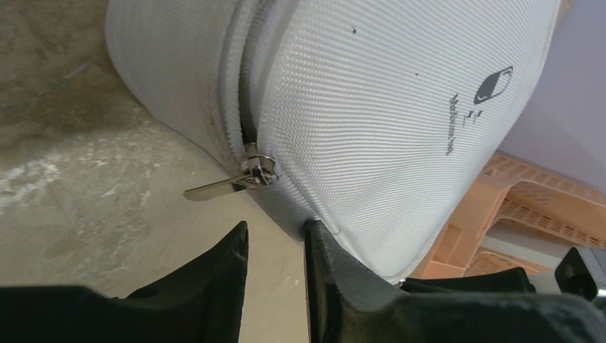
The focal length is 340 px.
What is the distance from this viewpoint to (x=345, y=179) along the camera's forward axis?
0.137 meters

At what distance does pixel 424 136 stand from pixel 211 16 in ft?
0.377

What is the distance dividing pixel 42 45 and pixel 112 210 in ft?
0.265

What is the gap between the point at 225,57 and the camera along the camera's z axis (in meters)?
0.092

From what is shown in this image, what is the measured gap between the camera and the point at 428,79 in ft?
0.478

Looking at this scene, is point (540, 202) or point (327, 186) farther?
point (540, 202)

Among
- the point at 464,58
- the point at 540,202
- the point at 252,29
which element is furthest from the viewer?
the point at 540,202

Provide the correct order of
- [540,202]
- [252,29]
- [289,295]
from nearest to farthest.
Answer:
[252,29] → [289,295] → [540,202]

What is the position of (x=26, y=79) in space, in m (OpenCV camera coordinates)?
(-0.101, -0.034, 0.120)

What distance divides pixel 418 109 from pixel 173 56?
0.104m

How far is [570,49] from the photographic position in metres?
0.719

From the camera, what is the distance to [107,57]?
0.136m

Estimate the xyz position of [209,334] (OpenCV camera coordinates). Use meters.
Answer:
(-0.023, 0.040, 0.082)

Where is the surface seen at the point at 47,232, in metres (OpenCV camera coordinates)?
(-0.115, 0.027, 0.149)

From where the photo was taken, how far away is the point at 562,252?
0.559m

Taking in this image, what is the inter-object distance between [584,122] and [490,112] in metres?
0.690

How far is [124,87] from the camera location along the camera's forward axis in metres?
0.147

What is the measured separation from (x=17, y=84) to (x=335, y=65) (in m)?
0.114

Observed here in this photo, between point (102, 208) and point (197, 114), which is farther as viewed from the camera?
point (102, 208)

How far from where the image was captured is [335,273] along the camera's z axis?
0.090 meters

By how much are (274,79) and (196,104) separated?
3.1 centimetres

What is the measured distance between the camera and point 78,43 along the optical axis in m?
0.127

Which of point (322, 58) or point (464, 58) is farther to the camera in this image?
point (464, 58)
